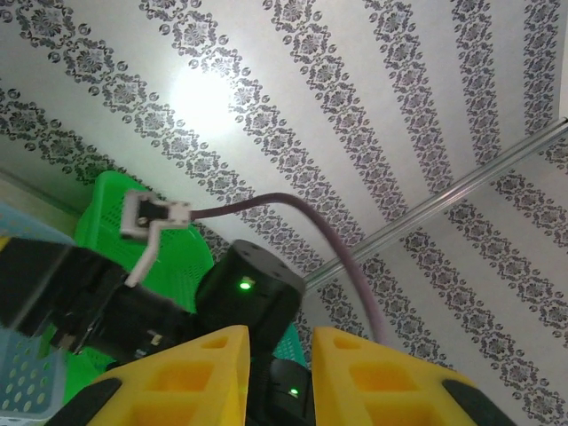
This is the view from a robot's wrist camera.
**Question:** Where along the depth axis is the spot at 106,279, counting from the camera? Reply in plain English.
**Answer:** Looking through the camera, the spot at 106,279 is about 23.3cm away.

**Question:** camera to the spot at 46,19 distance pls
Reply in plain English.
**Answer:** From where the picture was taken, the spot at 46,19 is about 42.0cm away.

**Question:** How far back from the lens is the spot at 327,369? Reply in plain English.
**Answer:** As far as I can tell, the spot at 327,369 is 7.1cm from the camera.

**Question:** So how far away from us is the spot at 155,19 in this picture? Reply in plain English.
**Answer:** The range from the camera to the spot at 155,19 is 45.7cm.

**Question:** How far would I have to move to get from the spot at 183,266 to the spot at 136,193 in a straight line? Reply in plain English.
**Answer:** Going straight from the spot at 183,266 to the spot at 136,193 covers 42.8cm.

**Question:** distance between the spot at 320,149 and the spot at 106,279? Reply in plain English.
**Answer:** Measured point to point, the spot at 320,149 and the spot at 106,279 are 54.2cm apart.

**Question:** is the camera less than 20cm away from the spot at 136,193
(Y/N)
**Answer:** N.

